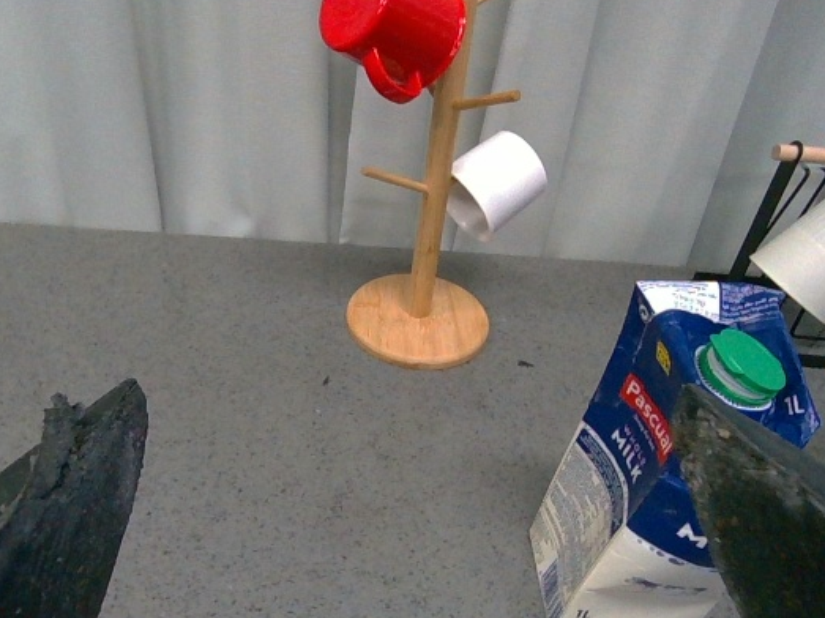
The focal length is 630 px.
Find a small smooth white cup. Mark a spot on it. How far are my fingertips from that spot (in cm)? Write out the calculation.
Where the fingertips would meet: pixel (410, 402), depth ≈ 10.2 cm
Small smooth white cup: pixel (499, 177), depth ≈ 49.5 cm
Forward = object depth − fingertip depth = 49.5 − 10.2 = 39.3 cm
Right of the fingertips ≈ 11.0 cm
Down from the fingertips ≈ -10.6 cm
Straight-line distance = √(forward² + right² + down²) = √(39.3² + 11.0² + (-10.6)²) = 42.2 cm
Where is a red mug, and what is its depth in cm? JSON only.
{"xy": [398, 19], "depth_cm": 37.6}
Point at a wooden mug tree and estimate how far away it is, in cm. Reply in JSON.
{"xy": [415, 319], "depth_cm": 56.8}
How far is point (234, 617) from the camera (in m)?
0.348
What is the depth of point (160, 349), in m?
0.534
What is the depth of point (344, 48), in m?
0.389
